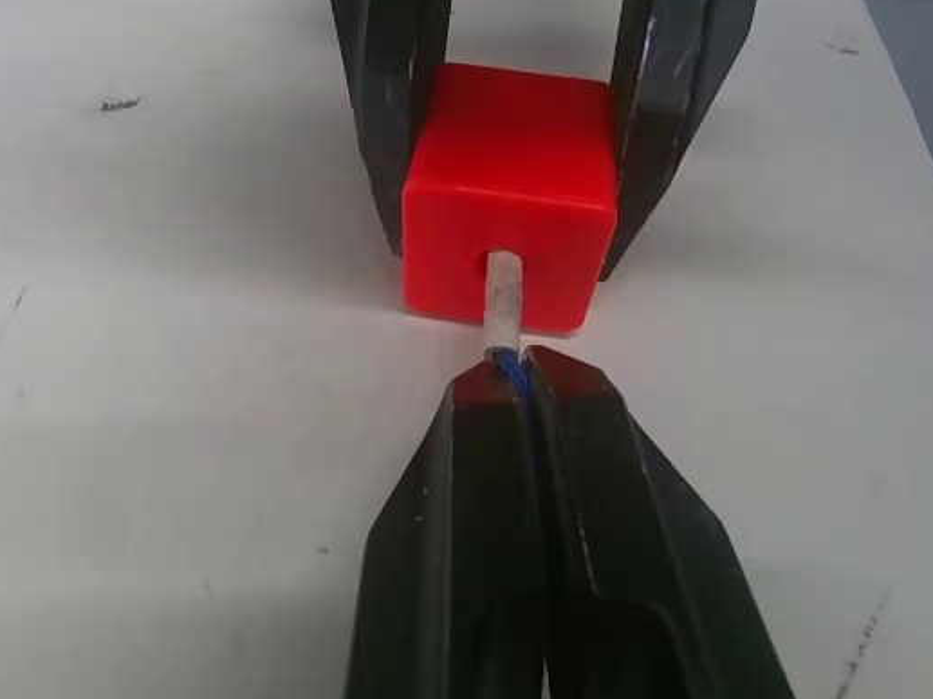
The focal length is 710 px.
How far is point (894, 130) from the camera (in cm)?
14.7
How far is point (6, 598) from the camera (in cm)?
8.7
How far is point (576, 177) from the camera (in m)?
0.098
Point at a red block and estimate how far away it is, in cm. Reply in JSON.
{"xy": [513, 167], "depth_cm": 9.8}
